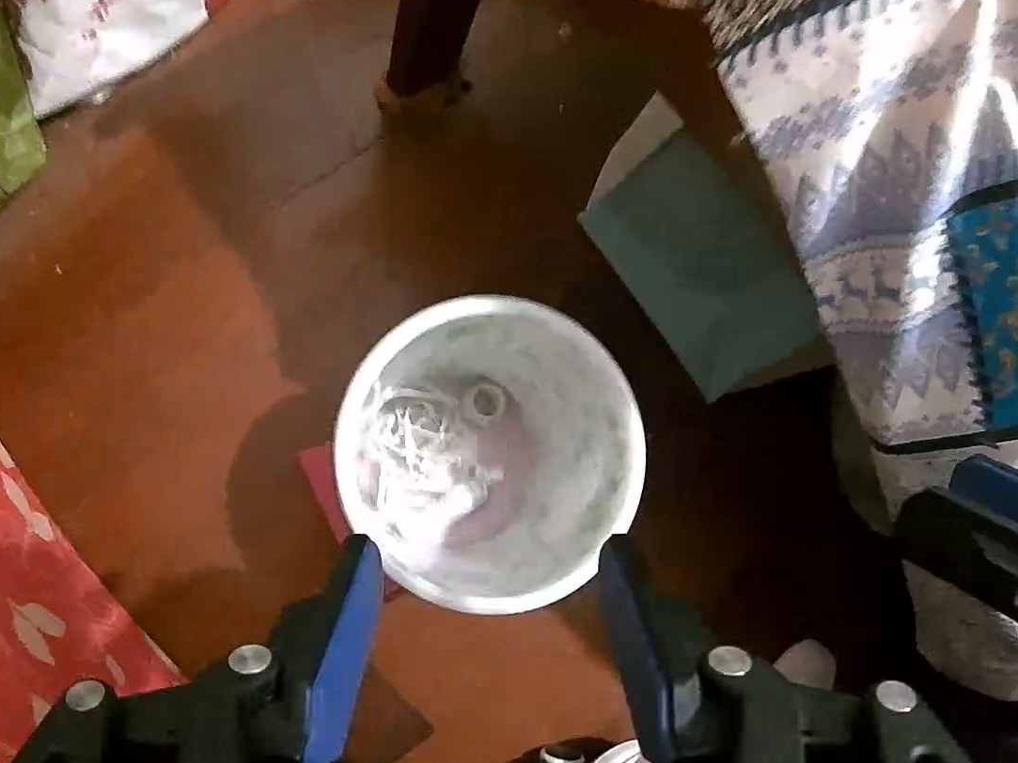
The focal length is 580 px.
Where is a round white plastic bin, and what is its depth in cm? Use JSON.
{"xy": [493, 459], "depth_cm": 49.1}
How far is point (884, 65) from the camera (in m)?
0.154
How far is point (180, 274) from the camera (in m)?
0.471
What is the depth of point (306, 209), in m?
0.508
